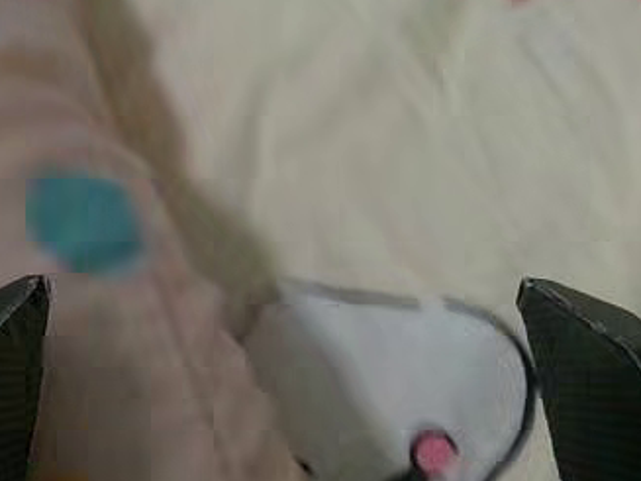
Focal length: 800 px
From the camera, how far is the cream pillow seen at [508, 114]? The depth is 24.1 centimeters.
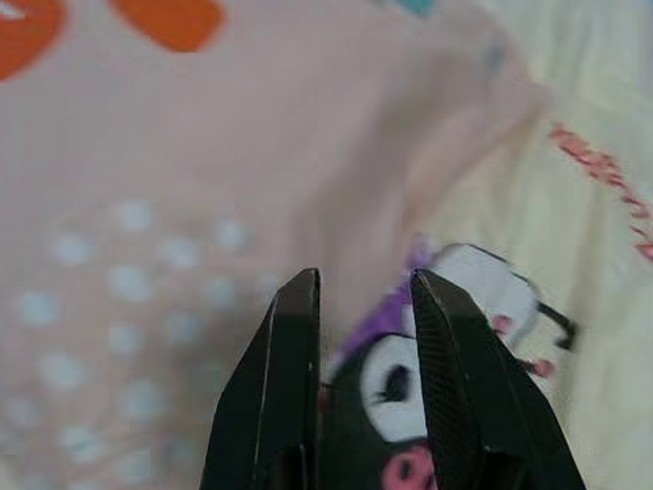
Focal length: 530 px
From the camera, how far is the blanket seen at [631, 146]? The depth is 41.2 centimeters.
